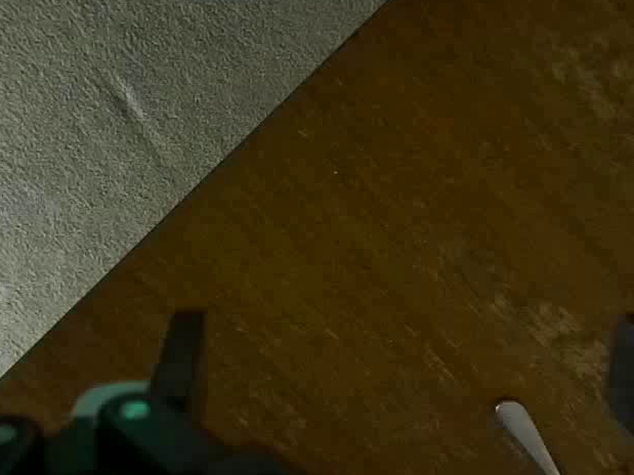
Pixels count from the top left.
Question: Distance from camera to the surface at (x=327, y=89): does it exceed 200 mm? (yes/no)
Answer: yes

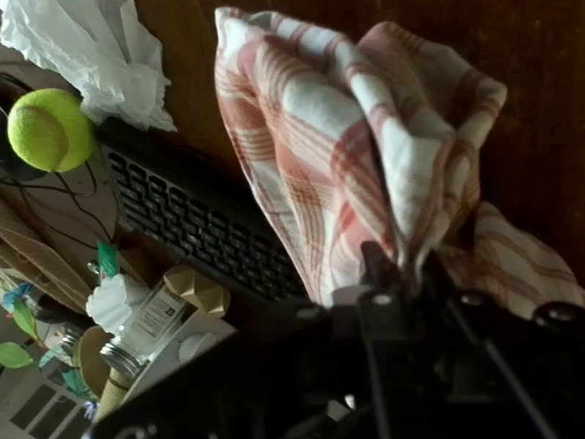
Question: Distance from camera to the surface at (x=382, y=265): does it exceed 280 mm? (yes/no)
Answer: no

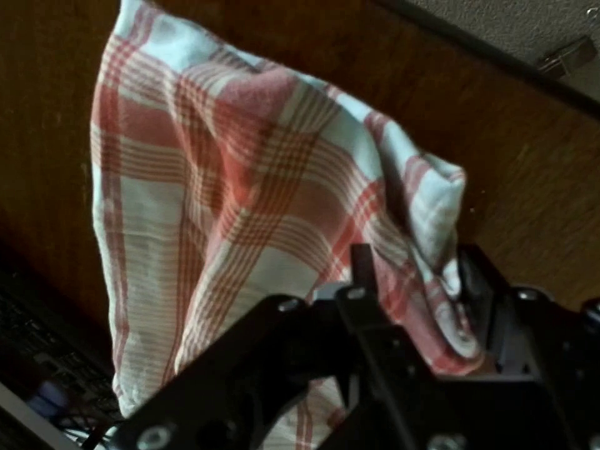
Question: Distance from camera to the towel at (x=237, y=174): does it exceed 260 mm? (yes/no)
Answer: no

